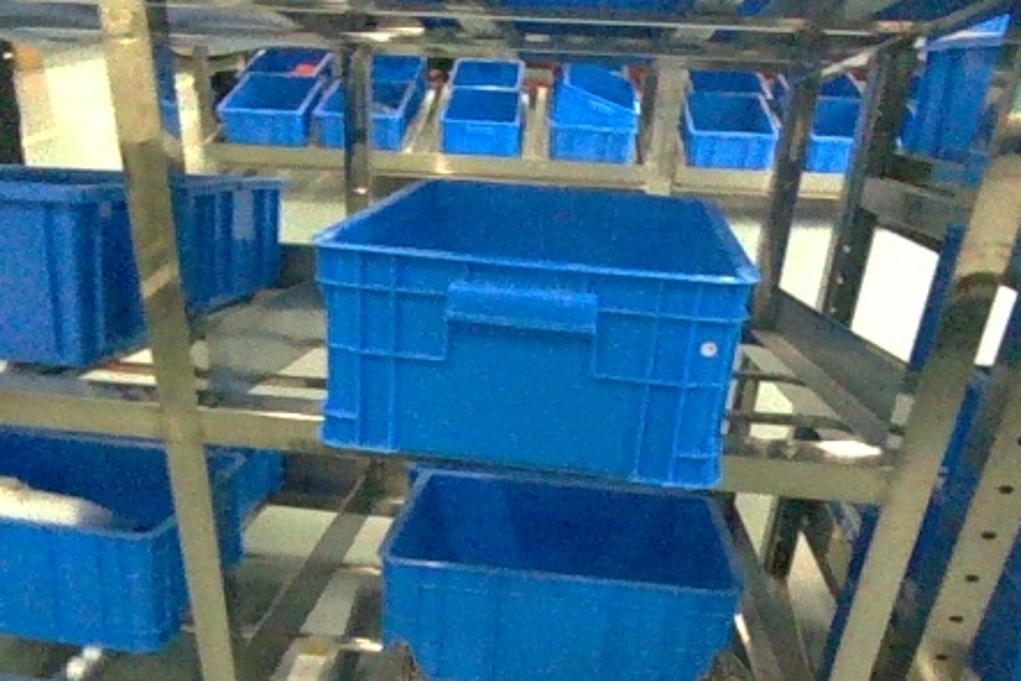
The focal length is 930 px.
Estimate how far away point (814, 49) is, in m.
1.02
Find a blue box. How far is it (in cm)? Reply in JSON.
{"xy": [77, 587], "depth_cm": 113.3}
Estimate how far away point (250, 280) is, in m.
1.40
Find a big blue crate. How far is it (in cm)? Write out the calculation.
Pixel: (518, 324)
Edges: (326, 300), (734, 349)
Apparent size = √((734 - 326)² + (349 - 300)²) = 411 px
Actual size ≈ 29.6 cm
Distance from the camera = focal length × actual size / apparent size = 930 × 29.6 / 411 = 67.0 cm
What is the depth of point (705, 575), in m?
1.20
